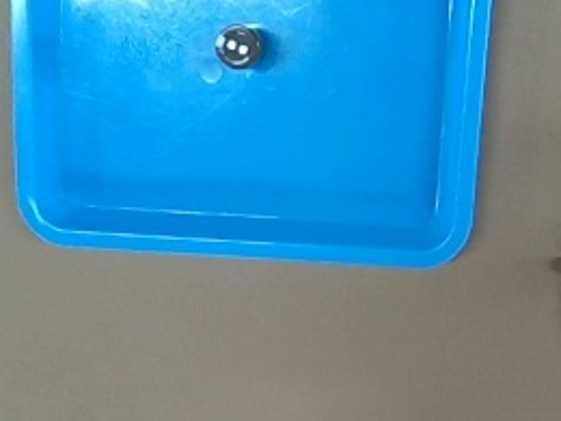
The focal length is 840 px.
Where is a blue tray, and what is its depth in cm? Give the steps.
Location: (329, 152)
Edge pixels: (14, 53), (481, 79)
Span in the image = √((481 − 14)² + (79 − 53)²) = 468 px
Physical span ≈ 33.0 cm
Distance from the camera = focal length × physical span / span in the image = 840 × 33.0 / 468 = 59.2 cm
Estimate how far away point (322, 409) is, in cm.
66.9
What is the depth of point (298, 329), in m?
0.654
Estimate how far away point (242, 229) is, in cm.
62.5
